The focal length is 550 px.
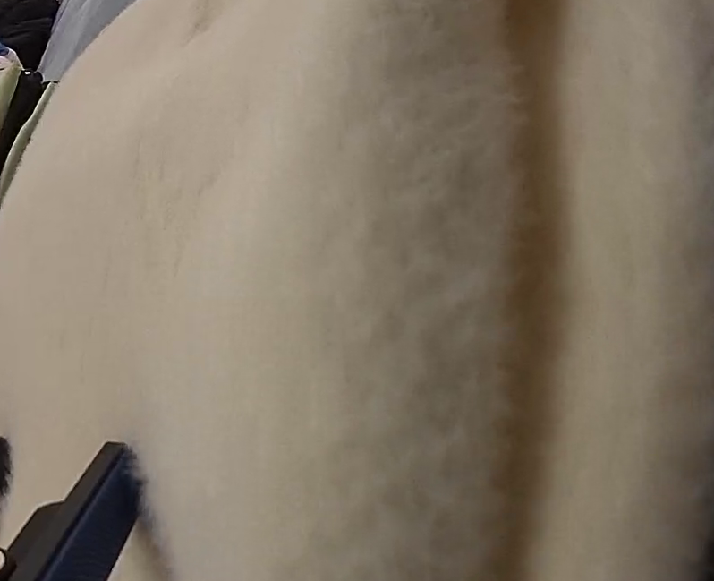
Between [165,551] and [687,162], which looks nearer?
[687,162]

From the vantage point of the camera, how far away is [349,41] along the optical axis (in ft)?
0.214

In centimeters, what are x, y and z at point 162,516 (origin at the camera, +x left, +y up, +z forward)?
(3.5, -4.1, 8.9)

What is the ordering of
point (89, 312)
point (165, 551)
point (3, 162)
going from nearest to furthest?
1. point (165, 551)
2. point (89, 312)
3. point (3, 162)

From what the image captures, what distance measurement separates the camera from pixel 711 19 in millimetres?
75

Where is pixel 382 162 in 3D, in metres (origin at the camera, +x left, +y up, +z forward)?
(-0.003, 0.015, 0.062)

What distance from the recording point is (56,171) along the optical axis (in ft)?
0.607

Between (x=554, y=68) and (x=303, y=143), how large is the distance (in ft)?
0.122

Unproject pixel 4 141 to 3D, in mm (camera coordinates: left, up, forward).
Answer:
(325, 140, 418)

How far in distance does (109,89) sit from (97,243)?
80 millimetres

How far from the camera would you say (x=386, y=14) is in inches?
2.51

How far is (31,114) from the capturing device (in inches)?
17.22

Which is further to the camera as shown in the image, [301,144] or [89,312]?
[89,312]

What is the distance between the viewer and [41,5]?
3.325 feet

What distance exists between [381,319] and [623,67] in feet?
0.165

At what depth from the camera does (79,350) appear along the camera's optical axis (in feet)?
0.426

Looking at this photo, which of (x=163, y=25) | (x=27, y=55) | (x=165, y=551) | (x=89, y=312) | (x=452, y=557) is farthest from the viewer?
(x=27, y=55)

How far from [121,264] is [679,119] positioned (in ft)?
0.390

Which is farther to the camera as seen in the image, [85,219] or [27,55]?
[27,55]

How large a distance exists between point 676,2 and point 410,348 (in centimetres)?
6.9

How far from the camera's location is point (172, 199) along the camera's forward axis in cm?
11.5

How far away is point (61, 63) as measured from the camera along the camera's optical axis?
0.659 metres

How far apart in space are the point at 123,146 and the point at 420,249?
0.113m
